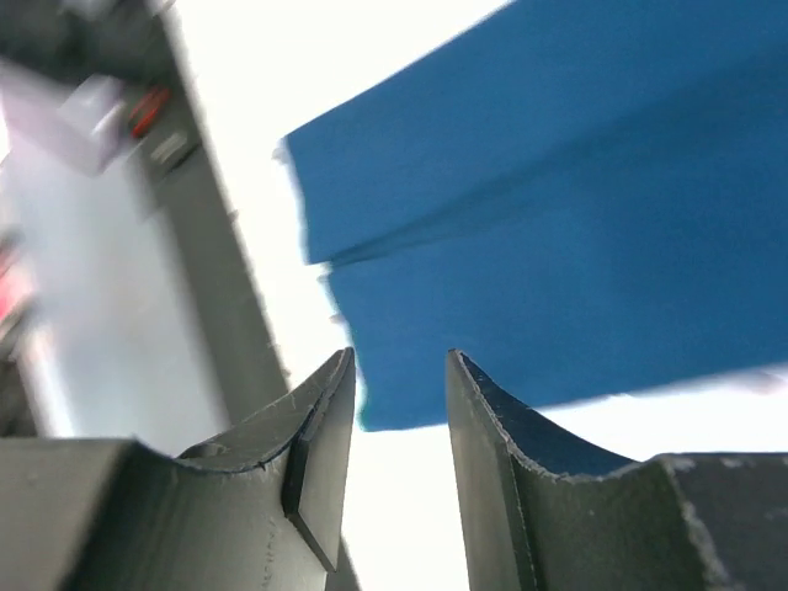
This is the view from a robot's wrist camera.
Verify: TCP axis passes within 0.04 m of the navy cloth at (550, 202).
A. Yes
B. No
B. No
